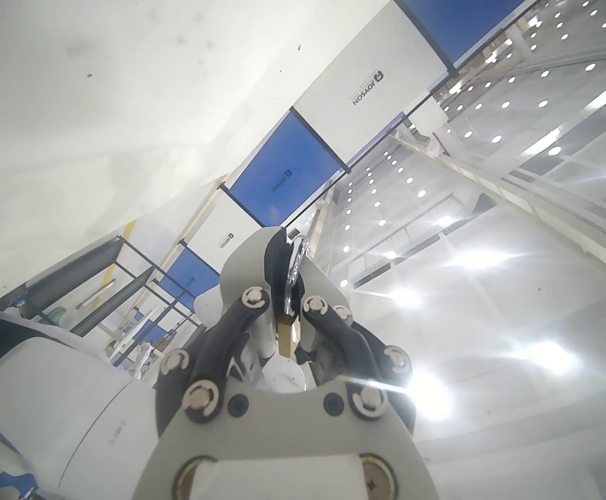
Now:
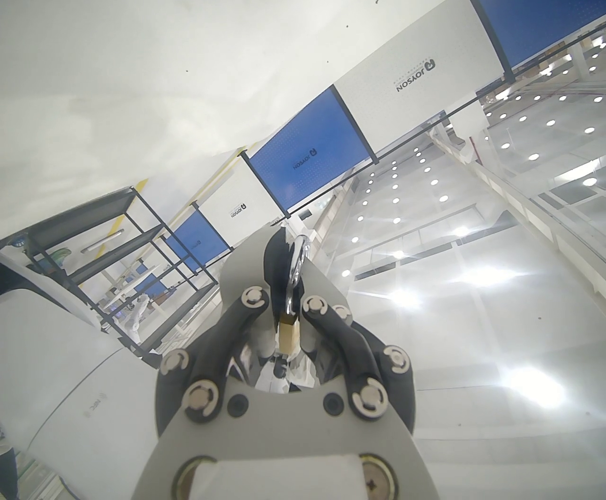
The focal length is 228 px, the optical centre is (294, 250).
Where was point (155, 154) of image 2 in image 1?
[144, 194]
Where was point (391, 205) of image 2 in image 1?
[374, 209]
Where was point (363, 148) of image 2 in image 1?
[334, 161]
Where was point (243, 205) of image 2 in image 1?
[230, 235]
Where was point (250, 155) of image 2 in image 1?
[229, 186]
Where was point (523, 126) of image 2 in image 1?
[481, 113]
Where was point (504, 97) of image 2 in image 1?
[457, 90]
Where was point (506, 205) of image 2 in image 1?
[481, 189]
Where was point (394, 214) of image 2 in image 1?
[378, 217]
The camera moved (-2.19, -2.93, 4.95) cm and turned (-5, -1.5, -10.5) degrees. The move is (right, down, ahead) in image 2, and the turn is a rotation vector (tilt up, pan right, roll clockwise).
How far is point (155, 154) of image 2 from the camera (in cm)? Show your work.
Match in image 1: (144, 194)
Lens distortion: small
Without the rotation = (144, 194) rotated by (5, 1.5, 10.5) degrees = (163, 147)
Parallax in x = 163 - 155 = 8 px, too small to triangulate
Depth by eye ≈ 24.0 cm
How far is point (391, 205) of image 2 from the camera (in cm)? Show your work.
Match in image 1: (374, 209)
Lens distortion: small
Without the rotation = (374, 209) rotated by (5, 1.5, 10.5) degrees = (390, 204)
Parallax in x = 390 - 391 = -1 px, too small to triangulate
Depth by eye ≈ 686.6 cm
